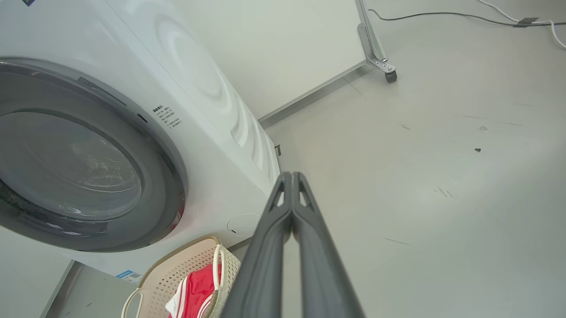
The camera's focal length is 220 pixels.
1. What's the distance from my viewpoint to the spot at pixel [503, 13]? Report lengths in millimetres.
Roughly 776 mm.
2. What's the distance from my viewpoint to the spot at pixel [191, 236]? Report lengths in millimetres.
Roughly 608 mm.
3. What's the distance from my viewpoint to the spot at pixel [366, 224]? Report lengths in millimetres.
Roughly 536 mm.
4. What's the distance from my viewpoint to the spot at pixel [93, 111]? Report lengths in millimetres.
Roughly 340 mm.
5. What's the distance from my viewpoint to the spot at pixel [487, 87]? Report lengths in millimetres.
Roughly 601 mm.
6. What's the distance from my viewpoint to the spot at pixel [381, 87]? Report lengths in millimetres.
Roughly 879 mm.
